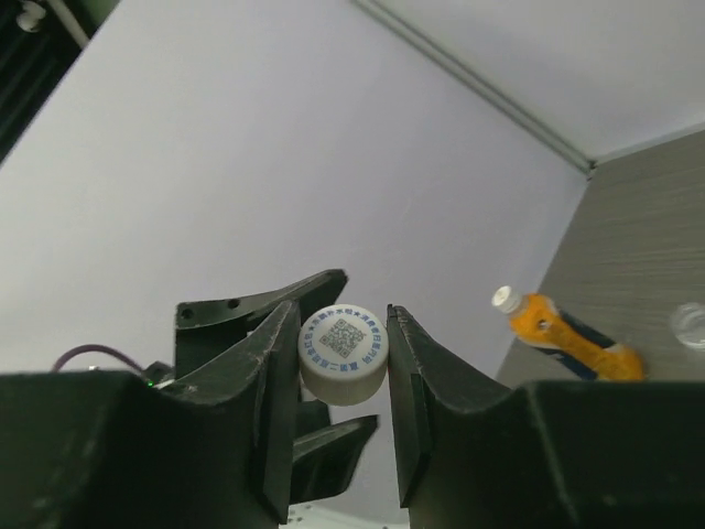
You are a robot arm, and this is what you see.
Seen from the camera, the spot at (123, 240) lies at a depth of 29.3 inches.
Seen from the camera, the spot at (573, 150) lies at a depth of 36.5 inches.
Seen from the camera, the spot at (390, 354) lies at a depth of 5.2 inches.
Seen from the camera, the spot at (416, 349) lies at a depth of 4.0 inches.
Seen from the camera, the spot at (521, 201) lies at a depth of 36.1 inches.
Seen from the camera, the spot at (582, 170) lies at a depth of 37.3 inches.
